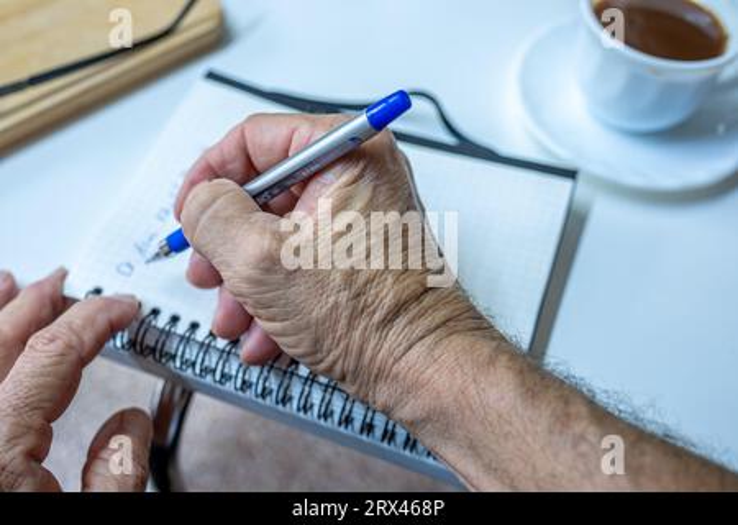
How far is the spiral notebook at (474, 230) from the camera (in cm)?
51.5
